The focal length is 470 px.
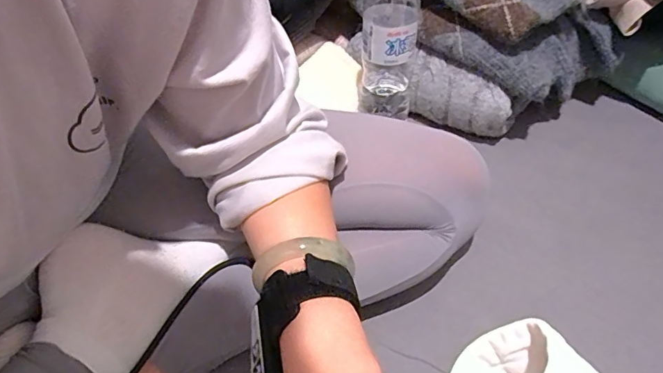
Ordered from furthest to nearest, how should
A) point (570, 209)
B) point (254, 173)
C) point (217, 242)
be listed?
1. point (570, 209)
2. point (217, 242)
3. point (254, 173)

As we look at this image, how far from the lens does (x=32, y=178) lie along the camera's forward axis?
0.831ft

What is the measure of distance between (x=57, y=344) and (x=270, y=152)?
201mm

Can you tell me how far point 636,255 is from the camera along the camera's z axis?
19.84 inches

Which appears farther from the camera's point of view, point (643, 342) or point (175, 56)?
point (643, 342)

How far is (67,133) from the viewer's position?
0.26 meters

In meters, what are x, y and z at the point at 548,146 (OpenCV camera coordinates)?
(0.291, -0.053, 0.642)

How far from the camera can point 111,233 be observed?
1.267ft

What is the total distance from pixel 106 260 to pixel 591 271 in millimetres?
460

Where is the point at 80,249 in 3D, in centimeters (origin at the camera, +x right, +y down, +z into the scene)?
(-19.4, 4.8, 36.4)

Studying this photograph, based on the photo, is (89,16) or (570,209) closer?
(89,16)

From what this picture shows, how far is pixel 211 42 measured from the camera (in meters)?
0.27

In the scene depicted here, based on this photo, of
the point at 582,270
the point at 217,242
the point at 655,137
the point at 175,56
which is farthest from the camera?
the point at 655,137

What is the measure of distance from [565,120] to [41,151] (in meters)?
0.67

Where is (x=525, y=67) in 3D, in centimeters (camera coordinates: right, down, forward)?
(22.8, -14.1, 56.1)

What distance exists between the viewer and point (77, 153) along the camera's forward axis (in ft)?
0.92

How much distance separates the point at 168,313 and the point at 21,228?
0.487 feet

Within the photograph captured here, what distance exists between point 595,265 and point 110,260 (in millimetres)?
466

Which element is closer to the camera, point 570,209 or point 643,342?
point 643,342

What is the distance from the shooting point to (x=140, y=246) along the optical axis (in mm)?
391

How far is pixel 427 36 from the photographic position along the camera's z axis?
1.991 ft

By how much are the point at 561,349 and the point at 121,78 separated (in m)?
0.30

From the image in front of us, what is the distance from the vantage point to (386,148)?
427 mm
